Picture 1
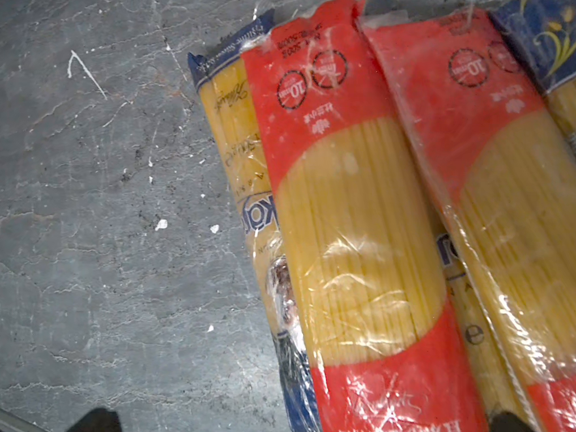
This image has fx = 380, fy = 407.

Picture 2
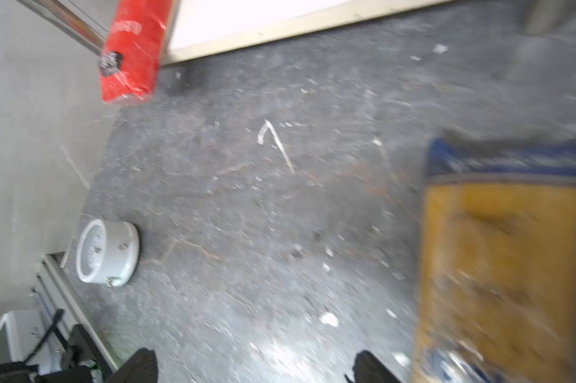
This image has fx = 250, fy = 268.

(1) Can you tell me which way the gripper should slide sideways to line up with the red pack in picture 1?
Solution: right
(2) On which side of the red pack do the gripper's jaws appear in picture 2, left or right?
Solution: right
